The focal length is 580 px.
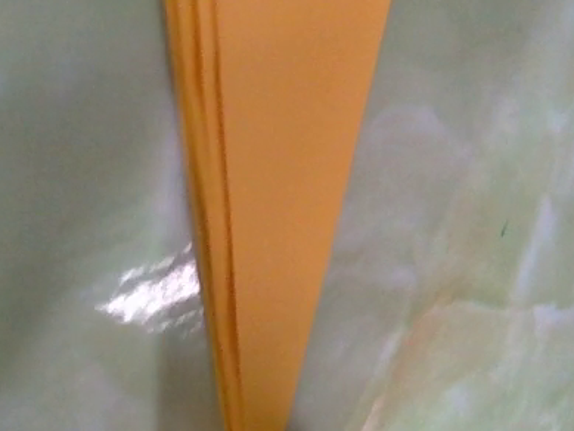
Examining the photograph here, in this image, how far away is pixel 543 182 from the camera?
0.412 feet

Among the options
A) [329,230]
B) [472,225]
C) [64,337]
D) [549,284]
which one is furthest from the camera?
[549,284]

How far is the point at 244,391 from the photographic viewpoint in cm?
8.2

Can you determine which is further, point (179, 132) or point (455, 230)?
point (455, 230)

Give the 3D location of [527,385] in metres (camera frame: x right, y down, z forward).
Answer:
(0.057, 0.041, 0.133)

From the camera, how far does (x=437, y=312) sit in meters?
0.108

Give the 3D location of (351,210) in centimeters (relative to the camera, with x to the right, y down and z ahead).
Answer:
(1.0, -0.1, 9.1)

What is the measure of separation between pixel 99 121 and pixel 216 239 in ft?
0.068

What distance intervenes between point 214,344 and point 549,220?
0.087m

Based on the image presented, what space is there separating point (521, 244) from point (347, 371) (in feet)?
0.175

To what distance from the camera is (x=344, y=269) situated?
0.302ft

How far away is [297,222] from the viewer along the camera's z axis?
0.085 meters

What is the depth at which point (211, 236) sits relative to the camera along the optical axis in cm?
7.6

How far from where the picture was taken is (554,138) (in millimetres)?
126

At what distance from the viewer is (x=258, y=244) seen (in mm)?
82

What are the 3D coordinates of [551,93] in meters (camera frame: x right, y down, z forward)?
(0.056, -0.026, 0.123)

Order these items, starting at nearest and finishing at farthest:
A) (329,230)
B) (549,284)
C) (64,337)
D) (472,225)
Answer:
(64,337), (329,230), (472,225), (549,284)

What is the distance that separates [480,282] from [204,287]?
6.3 centimetres

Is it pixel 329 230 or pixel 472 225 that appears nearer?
pixel 329 230

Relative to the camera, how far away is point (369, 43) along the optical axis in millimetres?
90

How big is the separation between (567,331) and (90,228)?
0.403ft

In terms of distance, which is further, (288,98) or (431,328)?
(431,328)

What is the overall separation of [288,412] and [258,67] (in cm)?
5.1
